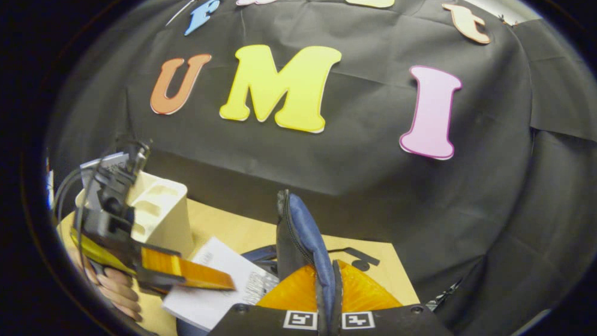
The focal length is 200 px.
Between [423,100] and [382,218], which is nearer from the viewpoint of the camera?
[423,100]

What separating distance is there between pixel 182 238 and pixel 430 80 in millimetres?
770

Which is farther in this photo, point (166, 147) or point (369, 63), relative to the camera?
point (166, 147)

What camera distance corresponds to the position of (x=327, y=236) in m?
0.611

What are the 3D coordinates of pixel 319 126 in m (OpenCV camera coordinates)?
(0.055, -0.129, 0.527)

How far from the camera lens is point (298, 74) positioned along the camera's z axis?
523mm

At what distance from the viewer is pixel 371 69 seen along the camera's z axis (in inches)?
18.39

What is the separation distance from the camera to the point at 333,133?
0.517 metres

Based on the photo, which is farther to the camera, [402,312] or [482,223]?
[482,223]

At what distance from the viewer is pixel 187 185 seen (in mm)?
695

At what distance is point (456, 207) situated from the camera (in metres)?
0.450

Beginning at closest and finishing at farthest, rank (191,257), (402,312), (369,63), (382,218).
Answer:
(402,312) → (191,257) → (369,63) → (382,218)

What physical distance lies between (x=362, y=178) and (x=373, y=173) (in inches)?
1.40

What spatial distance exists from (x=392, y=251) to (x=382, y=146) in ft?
1.298

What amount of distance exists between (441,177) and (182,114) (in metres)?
0.916

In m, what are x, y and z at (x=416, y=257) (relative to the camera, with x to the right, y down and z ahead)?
(0.399, 0.342, 0.522)

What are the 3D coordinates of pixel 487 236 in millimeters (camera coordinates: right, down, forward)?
(636, 243, 392)

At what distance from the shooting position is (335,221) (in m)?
0.585

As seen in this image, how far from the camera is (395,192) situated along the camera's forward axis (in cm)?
50.2

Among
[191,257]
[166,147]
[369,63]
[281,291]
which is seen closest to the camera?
[281,291]

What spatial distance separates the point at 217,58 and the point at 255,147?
44.7 cm

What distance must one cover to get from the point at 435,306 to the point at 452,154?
803mm

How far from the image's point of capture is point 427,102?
41.0 centimetres
